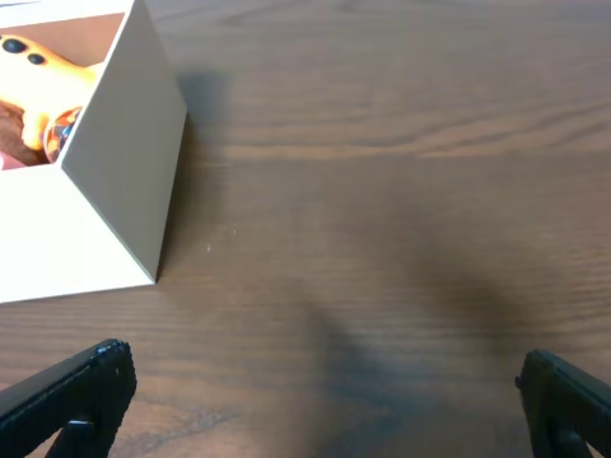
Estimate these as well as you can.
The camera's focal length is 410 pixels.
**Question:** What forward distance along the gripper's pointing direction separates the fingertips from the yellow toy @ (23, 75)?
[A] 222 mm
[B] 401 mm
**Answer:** A

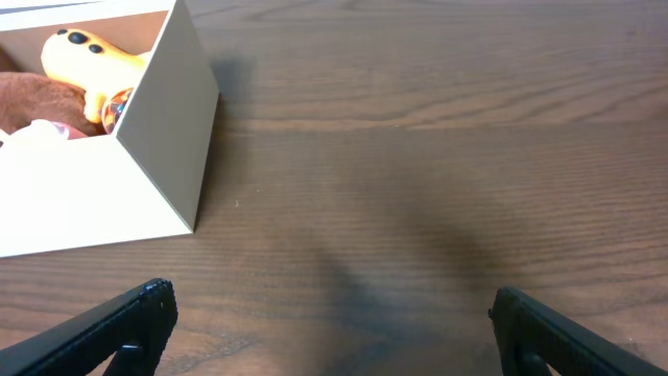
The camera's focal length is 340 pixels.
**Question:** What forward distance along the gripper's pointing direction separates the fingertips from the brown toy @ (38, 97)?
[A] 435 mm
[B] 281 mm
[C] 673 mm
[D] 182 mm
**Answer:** D

